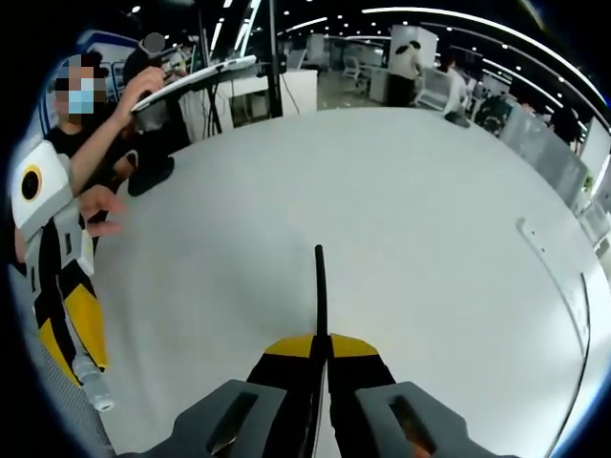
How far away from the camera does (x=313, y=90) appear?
1.395 m

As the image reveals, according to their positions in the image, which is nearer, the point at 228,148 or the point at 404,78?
the point at 228,148

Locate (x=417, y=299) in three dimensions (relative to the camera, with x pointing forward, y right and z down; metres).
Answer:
(0.135, 0.079, 0.047)

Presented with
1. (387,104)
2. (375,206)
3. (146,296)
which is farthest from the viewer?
(387,104)

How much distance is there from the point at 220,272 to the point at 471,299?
8.40 inches

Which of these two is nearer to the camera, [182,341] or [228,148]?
[182,341]

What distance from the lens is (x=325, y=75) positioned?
3500 mm

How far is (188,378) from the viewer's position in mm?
96

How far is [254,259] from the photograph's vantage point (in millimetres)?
160

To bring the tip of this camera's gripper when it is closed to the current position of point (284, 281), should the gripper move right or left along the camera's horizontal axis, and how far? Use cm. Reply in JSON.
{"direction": "left", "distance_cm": 2.6}

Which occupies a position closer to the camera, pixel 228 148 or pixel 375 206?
pixel 375 206

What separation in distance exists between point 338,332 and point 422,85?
286.5 centimetres

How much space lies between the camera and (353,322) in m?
0.127

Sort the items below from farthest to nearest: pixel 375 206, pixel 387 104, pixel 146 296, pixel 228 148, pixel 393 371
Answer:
pixel 387 104 → pixel 228 148 → pixel 375 206 → pixel 146 296 → pixel 393 371

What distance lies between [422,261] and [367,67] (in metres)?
4.255

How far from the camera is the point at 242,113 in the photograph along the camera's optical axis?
1.836 metres

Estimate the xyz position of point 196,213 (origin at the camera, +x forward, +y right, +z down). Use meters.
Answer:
(0.197, -0.129, -0.027)

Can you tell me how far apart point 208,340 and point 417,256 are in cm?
17.9

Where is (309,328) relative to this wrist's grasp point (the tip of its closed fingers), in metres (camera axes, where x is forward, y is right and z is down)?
(0.000, -0.006, -0.001)

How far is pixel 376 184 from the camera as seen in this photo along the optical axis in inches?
8.71

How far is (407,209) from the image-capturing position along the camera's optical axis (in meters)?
0.196

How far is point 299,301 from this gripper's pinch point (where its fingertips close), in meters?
0.025

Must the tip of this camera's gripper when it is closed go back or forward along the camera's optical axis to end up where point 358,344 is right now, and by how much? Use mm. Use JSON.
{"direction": "back", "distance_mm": 38}

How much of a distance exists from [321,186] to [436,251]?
0.449ft

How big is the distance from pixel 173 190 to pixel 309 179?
19.1cm

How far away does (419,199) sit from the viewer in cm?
20.6

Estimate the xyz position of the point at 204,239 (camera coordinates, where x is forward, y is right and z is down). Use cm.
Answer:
(17.4, -10.3, 0.2)
